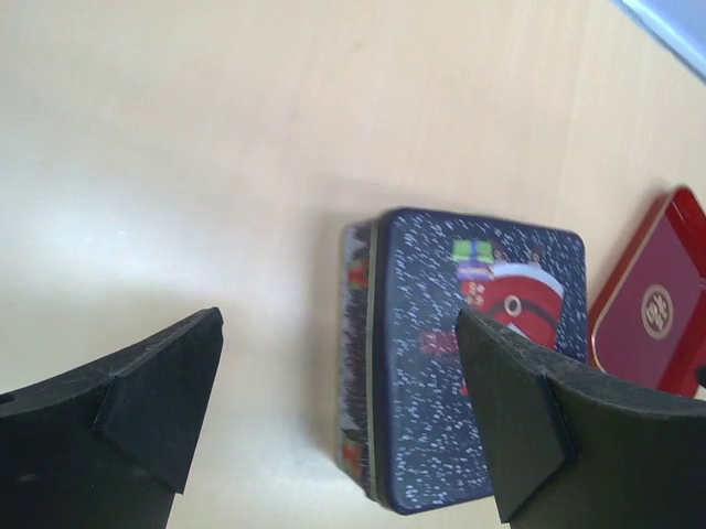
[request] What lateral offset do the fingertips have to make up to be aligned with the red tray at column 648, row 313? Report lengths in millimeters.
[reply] Close to 304 mm right.
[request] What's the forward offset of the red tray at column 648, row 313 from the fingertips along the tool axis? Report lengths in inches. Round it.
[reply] I'd say 6 in.
